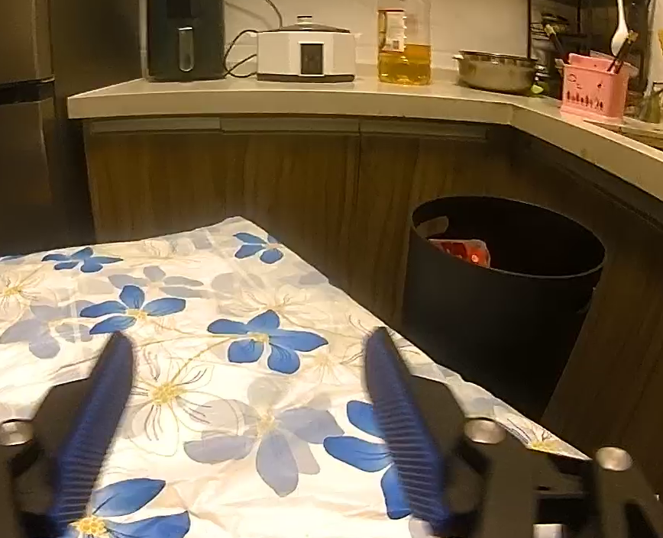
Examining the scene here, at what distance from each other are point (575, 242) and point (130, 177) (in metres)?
0.881

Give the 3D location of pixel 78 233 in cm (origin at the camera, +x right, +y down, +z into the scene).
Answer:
(-57.4, -7.4, 96.6)

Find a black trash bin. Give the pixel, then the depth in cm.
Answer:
(502, 322), 40.8 cm

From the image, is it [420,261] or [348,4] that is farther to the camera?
[348,4]

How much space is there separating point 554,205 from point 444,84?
2.019ft

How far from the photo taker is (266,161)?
3.205 feet

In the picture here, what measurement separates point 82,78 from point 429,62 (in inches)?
36.32

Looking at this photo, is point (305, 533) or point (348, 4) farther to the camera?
point (348, 4)

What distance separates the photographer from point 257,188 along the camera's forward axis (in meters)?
1.000

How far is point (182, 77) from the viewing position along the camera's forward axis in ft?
3.647

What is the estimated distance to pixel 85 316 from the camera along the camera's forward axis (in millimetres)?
393

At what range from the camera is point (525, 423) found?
0.334 metres

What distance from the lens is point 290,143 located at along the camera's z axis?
3.165 ft

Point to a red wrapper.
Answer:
(460,252)

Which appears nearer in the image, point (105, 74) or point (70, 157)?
point (70, 157)

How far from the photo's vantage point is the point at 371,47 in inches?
54.38

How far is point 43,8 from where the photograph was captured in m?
0.691

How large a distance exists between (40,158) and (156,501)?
0.817m

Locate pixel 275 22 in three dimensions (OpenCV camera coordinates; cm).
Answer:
(-15.3, -76.2, 131.6)
